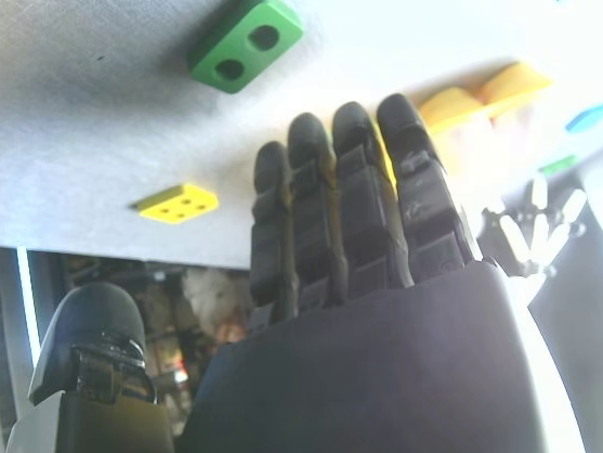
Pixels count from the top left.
**Question:** What depth would a depth sensor at the camera report for the spot at column 121, row 131?
**Answer:** 0.164 m

**Question:** Please estimate how far the spot at column 217, row 152 lies from the spot at column 477, row 150.
**Answer:** 0.146 m

**Question:** What is the distance between the camera and the spot at column 22, row 389?
**Answer:** 0.336 m

**Question:** I want to know how far the spot at column 217, row 152 is from the camera.
**Answer:** 0.204 m

**Question:** Check whether the spot at column 69, row 195 lies at a greater depth than the spot at column 12, row 50.
**Answer:** Yes

**Question:** Work out how far the spot at column 141, row 64 is from the camera's viewpoint.
**Answer:** 0.134 m

**Question:** Find the distance between the spot at column 121, row 131 and the spot at column 69, row 195.
**Answer:** 0.064 m

